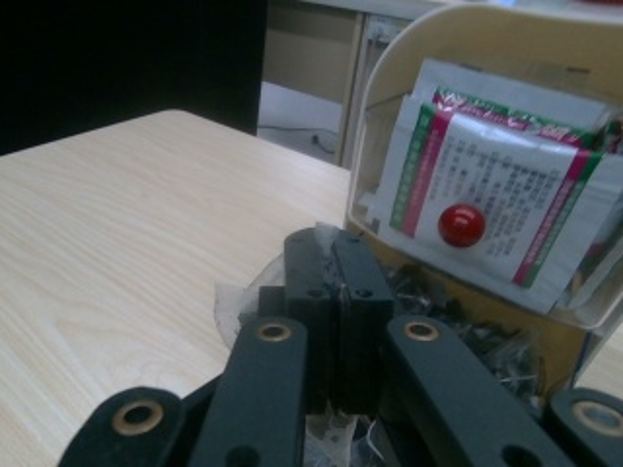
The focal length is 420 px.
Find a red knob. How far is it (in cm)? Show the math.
Location: (460, 226)
Opposite edges: (445, 241), (476, 211)
Apparent span = √((476 - 445)² + (241 - 211)²) = 43 px
Physical span ≈ 1.6 cm
Distance from the camera = focal length · physical span / apparent span = 420 · 1.6 / 43 = 15.6 cm
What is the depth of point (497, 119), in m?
0.168
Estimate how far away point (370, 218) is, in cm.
20.7
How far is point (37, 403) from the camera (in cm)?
23.7
